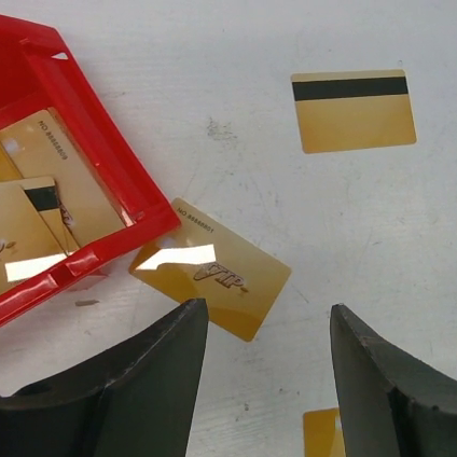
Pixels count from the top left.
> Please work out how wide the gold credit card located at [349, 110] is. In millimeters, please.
Best guess: 52 millimeters.
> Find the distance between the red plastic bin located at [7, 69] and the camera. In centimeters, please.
Maybe 20.6 centimeters.
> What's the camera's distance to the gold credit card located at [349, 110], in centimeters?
About 28.6 centimeters.
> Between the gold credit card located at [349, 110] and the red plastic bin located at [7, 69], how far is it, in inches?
The distance is about 7.8 inches.
